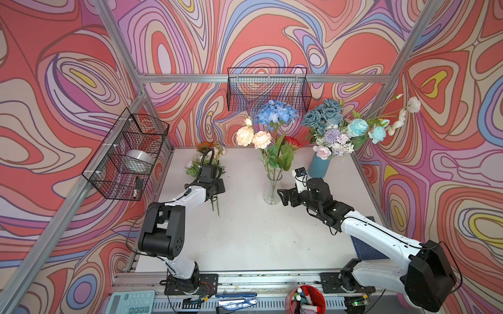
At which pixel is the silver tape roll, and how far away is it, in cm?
(140, 161), 70.6 cm
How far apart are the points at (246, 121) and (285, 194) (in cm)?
30.7
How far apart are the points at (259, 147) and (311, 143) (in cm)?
31.8
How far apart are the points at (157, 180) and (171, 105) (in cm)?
43.7
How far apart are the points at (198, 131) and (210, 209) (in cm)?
50.5
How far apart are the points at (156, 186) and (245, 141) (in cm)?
67.4
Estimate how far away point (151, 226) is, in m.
0.474
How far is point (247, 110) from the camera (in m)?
1.103
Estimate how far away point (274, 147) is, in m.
0.753
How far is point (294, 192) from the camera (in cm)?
72.0
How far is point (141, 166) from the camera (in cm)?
73.2
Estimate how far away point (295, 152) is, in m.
0.819
